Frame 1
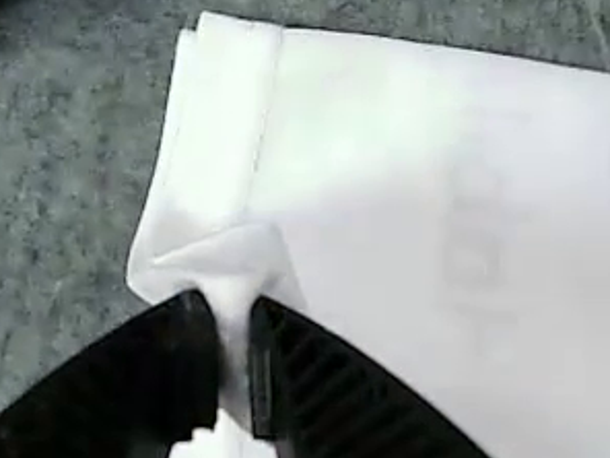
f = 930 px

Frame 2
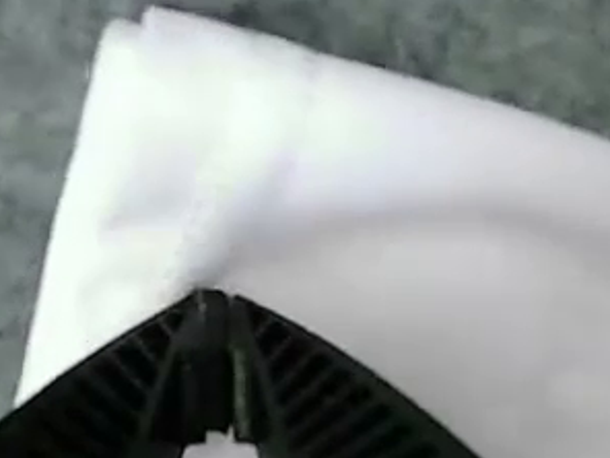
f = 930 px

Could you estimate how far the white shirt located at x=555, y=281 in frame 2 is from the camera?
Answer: Close to 12.0 centimeters.
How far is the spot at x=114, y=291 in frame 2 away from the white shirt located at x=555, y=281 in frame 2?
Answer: Just about 5.6 centimeters.
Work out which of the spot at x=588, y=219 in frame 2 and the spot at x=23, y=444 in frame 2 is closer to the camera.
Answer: the spot at x=23, y=444 in frame 2
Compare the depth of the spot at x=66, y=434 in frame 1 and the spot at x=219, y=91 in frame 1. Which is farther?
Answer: It's the spot at x=219, y=91 in frame 1.
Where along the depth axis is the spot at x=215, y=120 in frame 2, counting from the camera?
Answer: About 11.2 centimeters.
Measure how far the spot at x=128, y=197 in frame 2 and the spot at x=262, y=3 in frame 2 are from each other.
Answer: Close to 2.9 centimeters.
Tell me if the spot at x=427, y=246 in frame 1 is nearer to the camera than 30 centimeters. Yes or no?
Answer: yes
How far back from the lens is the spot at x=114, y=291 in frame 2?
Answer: I'd say 11.8 centimeters.
